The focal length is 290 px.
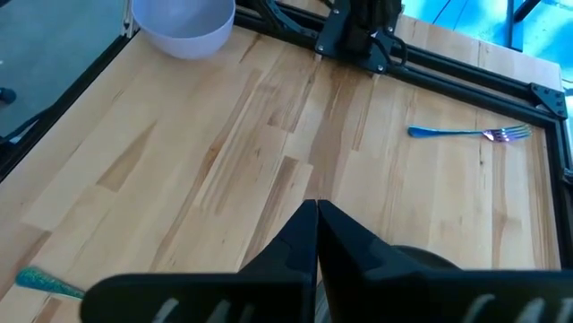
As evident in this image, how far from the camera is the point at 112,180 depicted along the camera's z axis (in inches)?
14.82

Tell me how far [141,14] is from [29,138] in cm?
22.9

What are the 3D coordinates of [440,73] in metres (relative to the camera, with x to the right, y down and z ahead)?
(0.278, -0.165, 0.538)

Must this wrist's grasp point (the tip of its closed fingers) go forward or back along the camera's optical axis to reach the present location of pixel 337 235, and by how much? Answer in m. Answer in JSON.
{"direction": "back", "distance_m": 0.033}

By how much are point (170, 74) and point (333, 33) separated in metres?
0.288

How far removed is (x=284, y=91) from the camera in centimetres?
47.9

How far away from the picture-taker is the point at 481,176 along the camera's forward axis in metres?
0.450

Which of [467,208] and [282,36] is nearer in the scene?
[467,208]

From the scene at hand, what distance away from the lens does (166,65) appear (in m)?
0.473

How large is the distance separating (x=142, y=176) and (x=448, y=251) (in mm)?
421

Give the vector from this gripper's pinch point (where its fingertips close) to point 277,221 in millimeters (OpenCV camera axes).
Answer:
(-28, 58, 271)

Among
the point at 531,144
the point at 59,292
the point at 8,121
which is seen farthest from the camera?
the point at 8,121

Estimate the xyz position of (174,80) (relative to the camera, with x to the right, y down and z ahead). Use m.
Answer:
(-0.187, -0.130, 0.462)

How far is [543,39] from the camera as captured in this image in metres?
2.210

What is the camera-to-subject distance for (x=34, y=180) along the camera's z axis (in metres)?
0.364

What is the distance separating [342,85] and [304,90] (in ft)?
0.222

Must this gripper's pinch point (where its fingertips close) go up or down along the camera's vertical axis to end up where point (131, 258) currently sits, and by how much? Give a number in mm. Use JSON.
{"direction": "down", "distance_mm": 95}

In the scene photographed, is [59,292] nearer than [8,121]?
Yes

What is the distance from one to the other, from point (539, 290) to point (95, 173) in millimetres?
447

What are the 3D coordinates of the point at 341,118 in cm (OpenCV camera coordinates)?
(8.0, -6.9, 46.7)

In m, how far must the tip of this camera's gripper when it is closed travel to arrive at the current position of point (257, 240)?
0.273

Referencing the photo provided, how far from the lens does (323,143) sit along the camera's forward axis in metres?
0.443

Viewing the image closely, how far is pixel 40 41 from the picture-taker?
0.984 metres

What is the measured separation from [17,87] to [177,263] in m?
0.953

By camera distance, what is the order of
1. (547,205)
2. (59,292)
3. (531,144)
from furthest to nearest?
(531,144)
(547,205)
(59,292)

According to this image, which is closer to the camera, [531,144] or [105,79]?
[105,79]

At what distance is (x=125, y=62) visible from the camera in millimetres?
465
